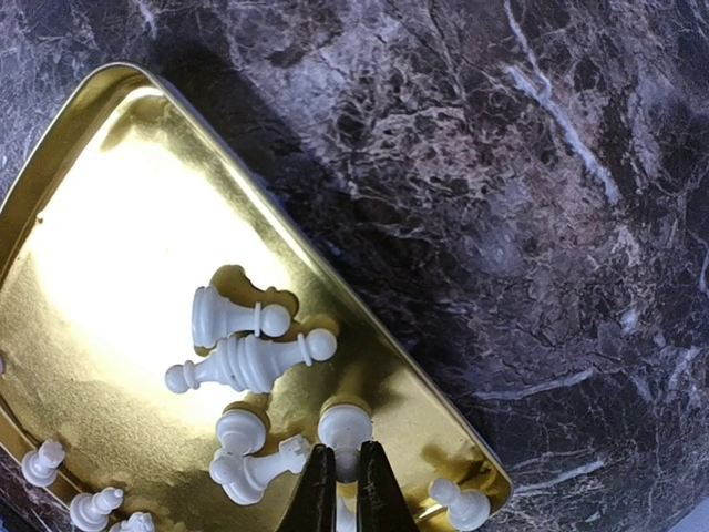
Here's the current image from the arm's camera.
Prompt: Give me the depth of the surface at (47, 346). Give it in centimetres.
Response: 10.6 cm.

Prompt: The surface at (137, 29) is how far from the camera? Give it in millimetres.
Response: 77 mm.

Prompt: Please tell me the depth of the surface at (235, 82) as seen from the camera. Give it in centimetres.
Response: 8.1 cm.

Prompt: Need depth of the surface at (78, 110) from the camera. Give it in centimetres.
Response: 7.2 cm.

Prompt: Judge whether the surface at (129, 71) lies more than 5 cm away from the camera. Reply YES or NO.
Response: YES.

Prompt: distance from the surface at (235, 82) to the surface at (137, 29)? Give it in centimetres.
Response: 3.4 cm.

